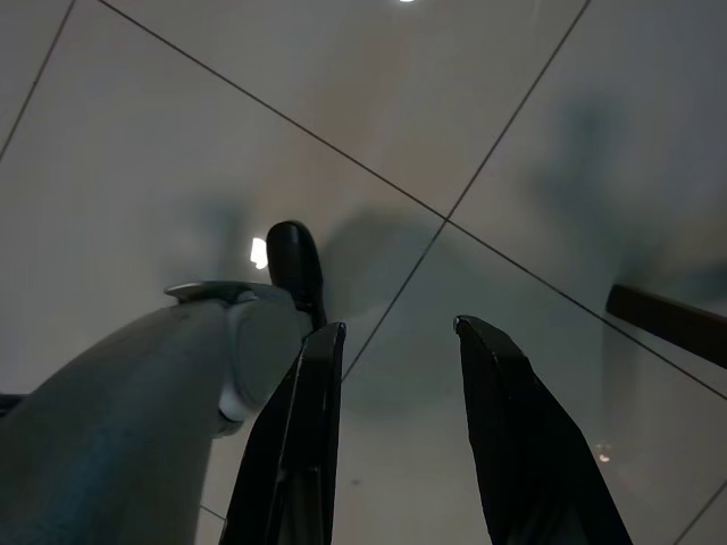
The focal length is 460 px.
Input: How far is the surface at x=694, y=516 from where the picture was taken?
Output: About 705 millimetres.
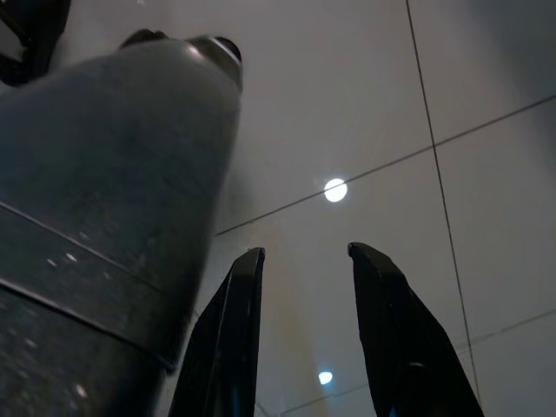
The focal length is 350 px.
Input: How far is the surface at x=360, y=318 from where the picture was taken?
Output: About 98 millimetres.
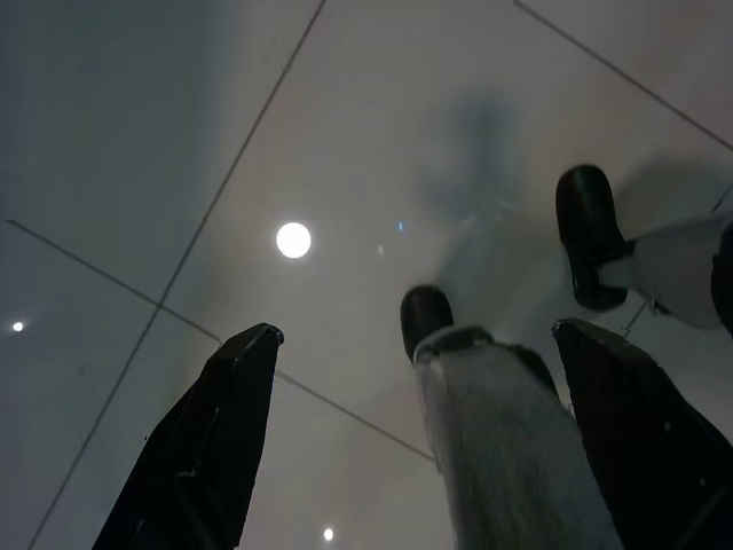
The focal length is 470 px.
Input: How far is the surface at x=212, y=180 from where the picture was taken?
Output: About 649 millimetres.
